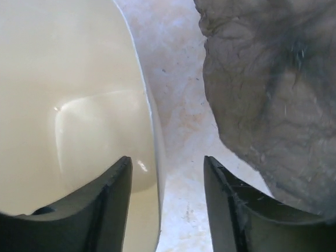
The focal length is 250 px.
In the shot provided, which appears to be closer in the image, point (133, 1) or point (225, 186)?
point (225, 186)

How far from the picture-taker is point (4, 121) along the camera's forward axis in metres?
0.270

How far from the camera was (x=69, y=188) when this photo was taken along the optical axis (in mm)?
381

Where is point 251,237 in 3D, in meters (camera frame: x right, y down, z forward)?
(0.021, 0.028, 0.063)

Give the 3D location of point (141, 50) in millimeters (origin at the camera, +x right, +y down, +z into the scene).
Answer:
(-44, -125, 416)

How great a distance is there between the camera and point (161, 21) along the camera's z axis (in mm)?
417

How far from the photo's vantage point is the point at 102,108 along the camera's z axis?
0.389 metres

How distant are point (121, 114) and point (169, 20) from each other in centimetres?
17.6

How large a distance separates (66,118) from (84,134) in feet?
0.119

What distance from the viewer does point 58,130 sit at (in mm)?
383

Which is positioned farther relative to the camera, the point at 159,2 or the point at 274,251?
the point at 159,2

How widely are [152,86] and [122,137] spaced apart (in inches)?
3.76

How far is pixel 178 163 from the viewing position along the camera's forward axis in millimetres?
401

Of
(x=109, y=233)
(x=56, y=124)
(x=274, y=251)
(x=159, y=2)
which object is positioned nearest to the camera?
(x=274, y=251)

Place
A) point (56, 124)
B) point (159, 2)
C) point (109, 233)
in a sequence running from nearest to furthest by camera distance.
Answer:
point (109, 233) < point (56, 124) < point (159, 2)

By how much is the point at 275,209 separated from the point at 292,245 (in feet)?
0.082

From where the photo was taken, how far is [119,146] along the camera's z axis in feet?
1.291

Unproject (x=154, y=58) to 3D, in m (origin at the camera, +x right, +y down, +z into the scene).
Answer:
(-0.022, -0.110, 0.414)

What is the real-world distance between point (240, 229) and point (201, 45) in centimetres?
37.6

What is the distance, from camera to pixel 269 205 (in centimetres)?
7.7

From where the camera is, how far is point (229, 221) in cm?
8.5

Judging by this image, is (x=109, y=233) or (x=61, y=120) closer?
(x=109, y=233)

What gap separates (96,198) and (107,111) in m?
0.319
